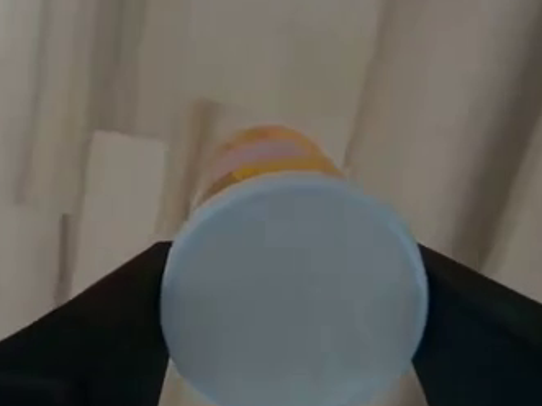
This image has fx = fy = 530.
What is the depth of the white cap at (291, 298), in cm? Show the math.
Physical span ≈ 4.4 cm
Edges: (161, 298), (426, 298)
Apparent span = 426 − 161 = 265 px
Distance = focal length × physical span ÷ apparent span = 530 × 4.4 ÷ 265 = 8.8 cm
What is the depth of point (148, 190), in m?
0.289
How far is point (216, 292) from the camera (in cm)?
8.7
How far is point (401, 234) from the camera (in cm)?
8.5
